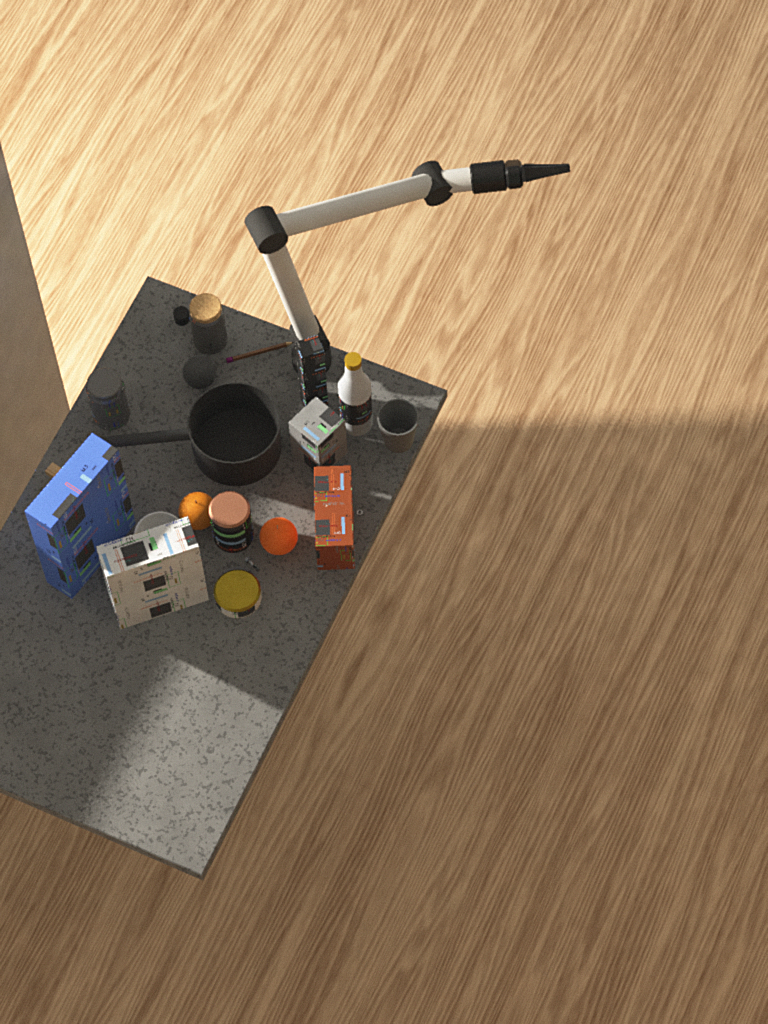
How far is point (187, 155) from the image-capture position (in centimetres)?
616.2

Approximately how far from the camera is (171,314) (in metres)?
4.940

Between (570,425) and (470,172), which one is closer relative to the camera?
(470,172)

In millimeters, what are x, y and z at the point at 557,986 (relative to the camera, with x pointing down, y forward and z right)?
(957, 5223, 350)

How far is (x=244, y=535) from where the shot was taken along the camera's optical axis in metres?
4.658

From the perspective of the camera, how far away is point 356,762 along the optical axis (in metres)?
5.451

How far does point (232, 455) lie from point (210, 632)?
359mm

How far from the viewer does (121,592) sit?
4.517 m

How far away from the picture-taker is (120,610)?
4.576 metres

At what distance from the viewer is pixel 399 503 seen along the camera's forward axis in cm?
572.8

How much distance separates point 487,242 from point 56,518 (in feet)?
6.258

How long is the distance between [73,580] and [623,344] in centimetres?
175.7

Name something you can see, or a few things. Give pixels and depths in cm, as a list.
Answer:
- can (237, 593): 463.1 cm
- box (318, 435): 467.2 cm

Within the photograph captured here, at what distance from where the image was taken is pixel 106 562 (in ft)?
14.632

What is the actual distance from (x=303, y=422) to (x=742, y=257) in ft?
5.561

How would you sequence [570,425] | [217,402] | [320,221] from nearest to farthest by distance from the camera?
[320,221] < [217,402] < [570,425]

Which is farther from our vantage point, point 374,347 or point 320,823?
point 374,347

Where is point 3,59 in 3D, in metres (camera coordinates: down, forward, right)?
(-1.101, 6.301, -0.926)
